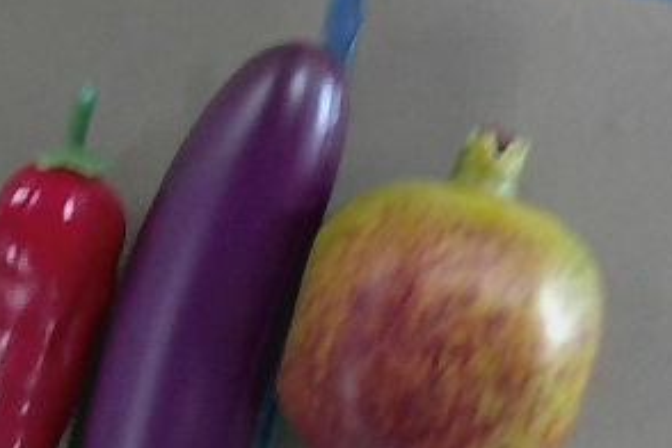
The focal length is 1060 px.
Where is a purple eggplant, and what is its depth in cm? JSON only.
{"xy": [222, 245], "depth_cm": 24.8}
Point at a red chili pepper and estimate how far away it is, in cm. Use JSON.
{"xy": [51, 245], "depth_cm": 25.6}
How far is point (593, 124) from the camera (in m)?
0.292
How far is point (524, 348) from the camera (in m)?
0.218
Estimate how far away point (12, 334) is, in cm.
25.9
